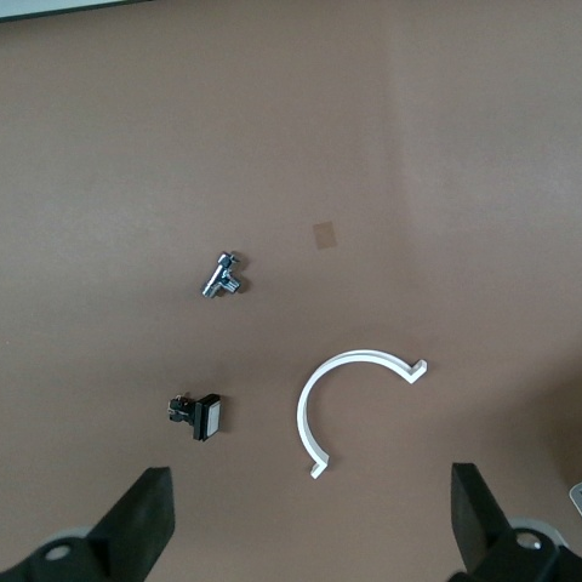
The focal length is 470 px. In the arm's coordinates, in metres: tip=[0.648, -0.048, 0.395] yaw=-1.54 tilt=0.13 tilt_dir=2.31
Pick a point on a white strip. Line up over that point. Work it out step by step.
White strip: at (409, 372)
Spot straight below the gripper: (368, 291)
Error right in the picture ≈ 0.047 m
Error up in the picture ≈ -0.094 m
Picture right, in the arm's axes = (cos(yaw), sin(yaw)) = (cos(-1.54), sin(-1.54)) = (0.031, -1.000)
Picture up, in the arm's axes = (-sin(yaw), cos(yaw)) = (1.000, 0.031)
Move = error right * picture right + error up * picture up = 0.047 * (0.031, -1.000) + (-0.094) * (1.000, 0.031) = (-0.093, -0.050) m
Goal = tip + move = (0.648, -0.048) + (-0.093, -0.050) = (0.555, -0.098) m
Length of the move = sqrt((-0.093)^2 + (-0.050)^2) = 0.106 m
Lined up to begin with (within 0.02 m)? 0.106 >= 0.02, so no
